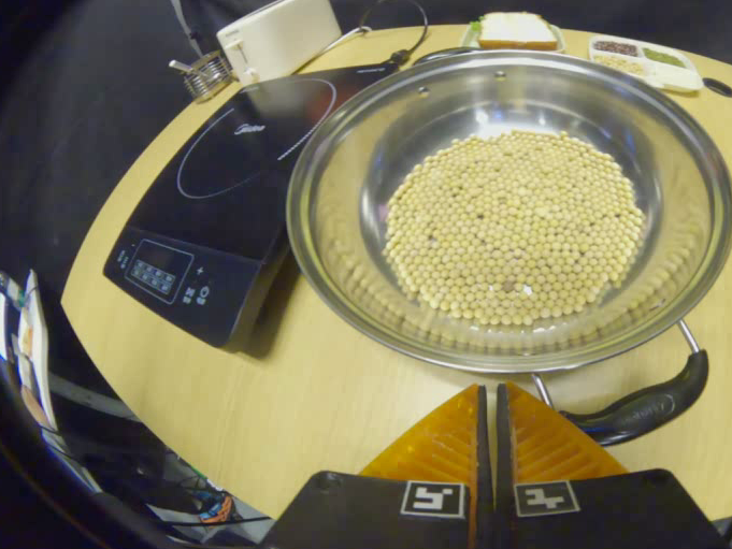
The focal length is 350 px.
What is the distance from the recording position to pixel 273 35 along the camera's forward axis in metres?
0.422

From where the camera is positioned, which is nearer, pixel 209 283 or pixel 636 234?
pixel 636 234

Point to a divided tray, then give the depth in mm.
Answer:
(644, 62), 258 mm

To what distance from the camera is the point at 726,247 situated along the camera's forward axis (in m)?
0.095

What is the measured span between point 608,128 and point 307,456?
1.158 feet

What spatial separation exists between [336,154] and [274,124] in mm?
140

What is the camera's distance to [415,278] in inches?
8.55

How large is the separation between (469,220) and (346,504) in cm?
20.4

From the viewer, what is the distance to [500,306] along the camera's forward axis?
7.52 inches

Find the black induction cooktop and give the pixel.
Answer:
[210,193]

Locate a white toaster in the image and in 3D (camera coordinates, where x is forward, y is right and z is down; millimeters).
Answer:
(277, 32), at (424, -193, -426)

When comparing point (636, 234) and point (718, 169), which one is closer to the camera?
point (718, 169)

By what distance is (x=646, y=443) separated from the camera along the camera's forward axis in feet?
0.418

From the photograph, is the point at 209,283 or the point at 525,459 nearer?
the point at 525,459

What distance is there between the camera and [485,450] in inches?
3.65

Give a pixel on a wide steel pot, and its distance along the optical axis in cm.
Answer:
[333,216], 22.3 cm

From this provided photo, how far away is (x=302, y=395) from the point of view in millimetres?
227

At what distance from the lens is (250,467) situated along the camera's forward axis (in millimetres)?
215

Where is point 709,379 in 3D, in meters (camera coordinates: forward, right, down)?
(0.123, 0.200, 0.083)

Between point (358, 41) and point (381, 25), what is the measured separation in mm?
67

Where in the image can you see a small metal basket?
[202, 75]

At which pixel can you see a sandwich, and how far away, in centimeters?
(514, 29), 33.6 centimeters

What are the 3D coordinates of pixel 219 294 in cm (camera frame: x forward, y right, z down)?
(22.8, -10.5, 1.7)
